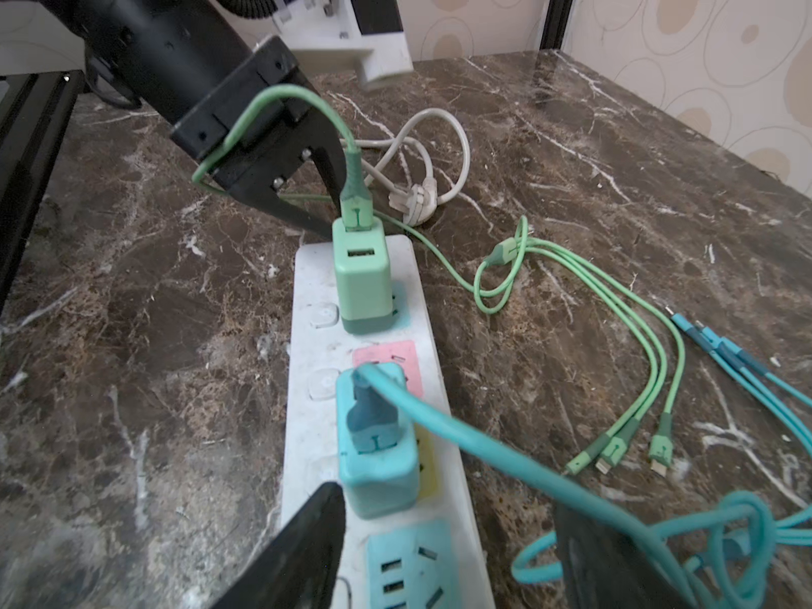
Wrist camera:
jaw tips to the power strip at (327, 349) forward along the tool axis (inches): 3.6
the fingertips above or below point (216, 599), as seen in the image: above
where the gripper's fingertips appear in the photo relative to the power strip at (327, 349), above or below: below
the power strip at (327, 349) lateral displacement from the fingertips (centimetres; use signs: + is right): -6.7
